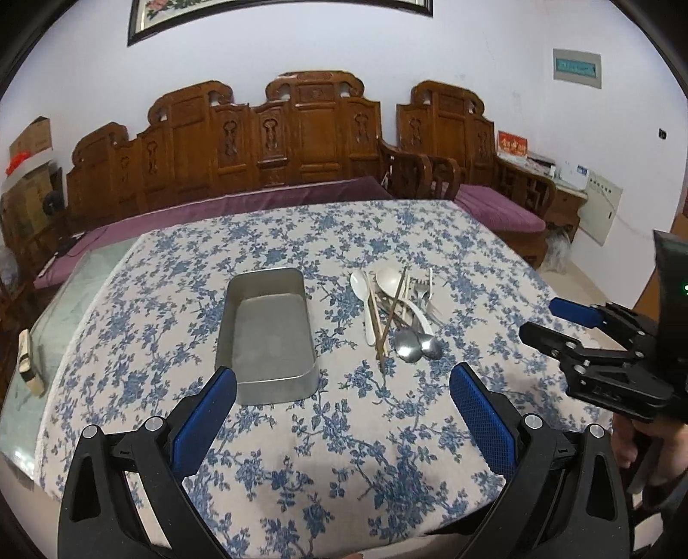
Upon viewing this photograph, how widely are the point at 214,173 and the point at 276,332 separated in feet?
3.974

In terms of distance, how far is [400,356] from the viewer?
356mm

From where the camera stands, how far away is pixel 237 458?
9.37 inches

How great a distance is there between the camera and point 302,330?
0.391 m

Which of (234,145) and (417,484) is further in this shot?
(234,145)

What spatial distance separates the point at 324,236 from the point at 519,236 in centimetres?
99.0

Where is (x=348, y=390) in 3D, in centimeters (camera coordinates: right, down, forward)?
(0.7, 12.3, 31.7)

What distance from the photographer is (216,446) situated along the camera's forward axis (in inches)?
9.63

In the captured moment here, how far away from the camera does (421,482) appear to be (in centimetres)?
22.1

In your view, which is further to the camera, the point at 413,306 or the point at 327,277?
the point at 327,277

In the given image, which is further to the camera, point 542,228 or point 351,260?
point 542,228

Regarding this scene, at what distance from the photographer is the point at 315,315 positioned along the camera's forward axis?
418mm

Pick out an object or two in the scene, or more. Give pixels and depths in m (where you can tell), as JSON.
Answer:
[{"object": "carved wooden bench", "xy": [275, 142], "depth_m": 1.190}, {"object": "empty grey metal tin", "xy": [269, 331], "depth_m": 0.387}, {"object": "glass-topped side table", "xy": [56, 301]}, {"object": "blue-flowered tablecloth", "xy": [336, 434], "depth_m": 0.269}]

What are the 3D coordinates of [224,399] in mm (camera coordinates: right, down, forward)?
(-51, 46, 99)

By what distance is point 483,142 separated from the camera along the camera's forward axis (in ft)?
4.373

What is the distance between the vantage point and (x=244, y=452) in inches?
9.65

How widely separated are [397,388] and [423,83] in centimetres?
160.6

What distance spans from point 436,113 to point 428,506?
1.706 meters
